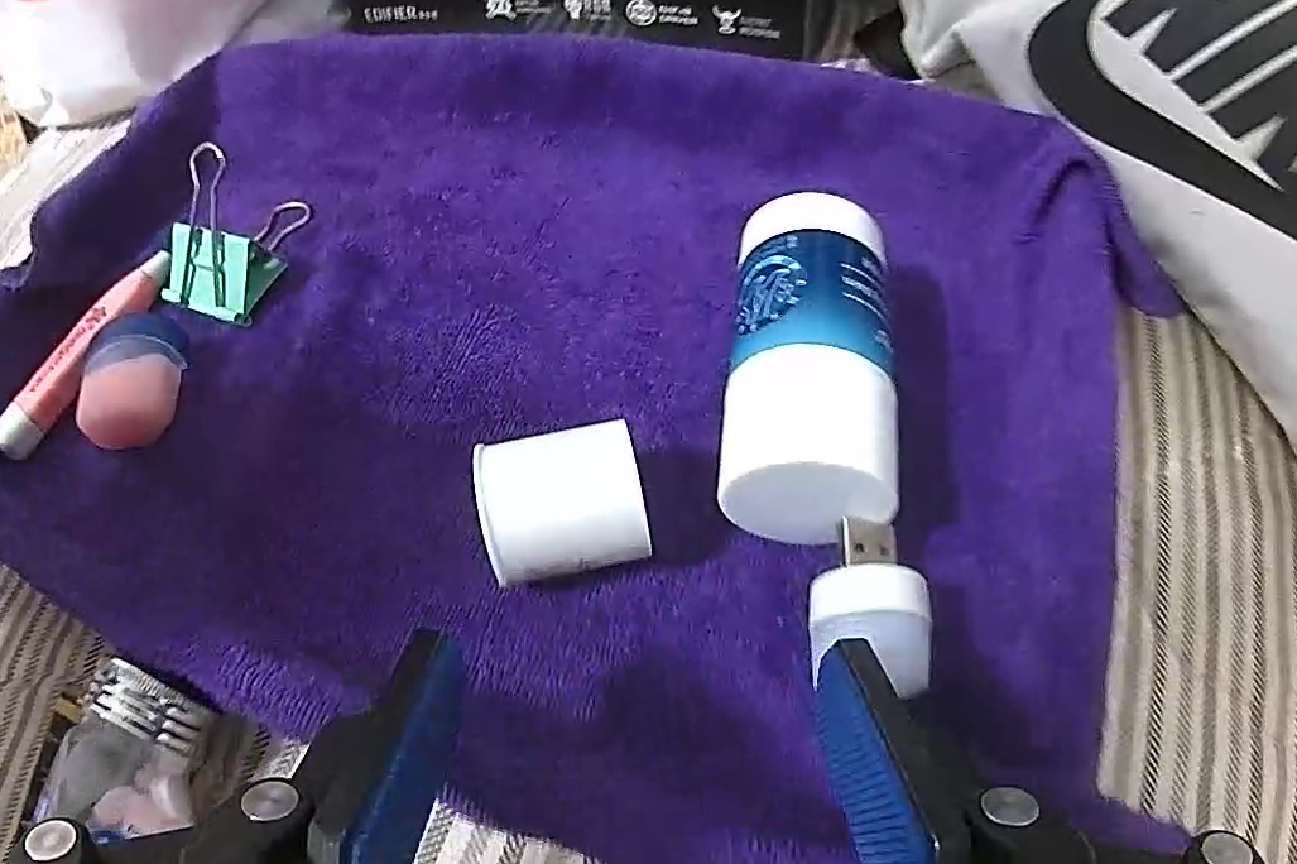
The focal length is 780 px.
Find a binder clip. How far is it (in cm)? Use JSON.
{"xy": [221, 276], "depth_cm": 21.0}
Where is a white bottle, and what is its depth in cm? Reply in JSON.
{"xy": [811, 401], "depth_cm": 14.2}
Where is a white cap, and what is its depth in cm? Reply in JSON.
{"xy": [558, 498], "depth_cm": 14.6}
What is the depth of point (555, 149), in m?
0.239
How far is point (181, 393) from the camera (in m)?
0.203
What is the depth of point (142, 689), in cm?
13.1
